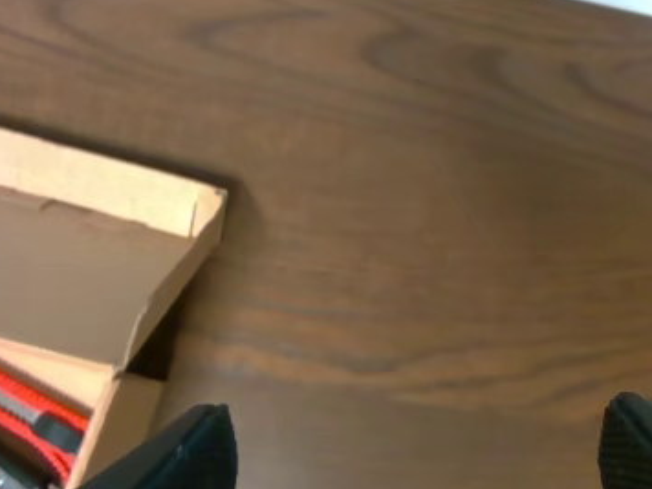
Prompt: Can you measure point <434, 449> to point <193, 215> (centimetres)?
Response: 22.7

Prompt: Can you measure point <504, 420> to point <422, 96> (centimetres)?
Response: 25.0

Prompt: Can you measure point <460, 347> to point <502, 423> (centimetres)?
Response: 5.9

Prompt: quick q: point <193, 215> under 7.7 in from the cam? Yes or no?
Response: no

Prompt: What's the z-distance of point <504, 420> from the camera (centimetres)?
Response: 40.0

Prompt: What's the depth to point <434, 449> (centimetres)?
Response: 39.5

